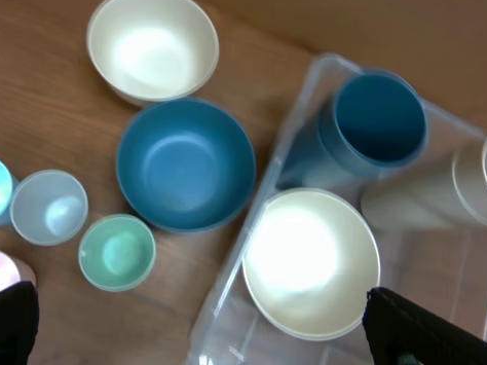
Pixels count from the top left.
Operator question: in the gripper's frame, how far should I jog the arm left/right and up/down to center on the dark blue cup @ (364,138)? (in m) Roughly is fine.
0.17 m right, then 0.04 m down

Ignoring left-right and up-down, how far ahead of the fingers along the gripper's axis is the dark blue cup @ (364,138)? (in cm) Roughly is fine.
approximately 27 cm

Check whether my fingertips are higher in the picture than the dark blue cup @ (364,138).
no

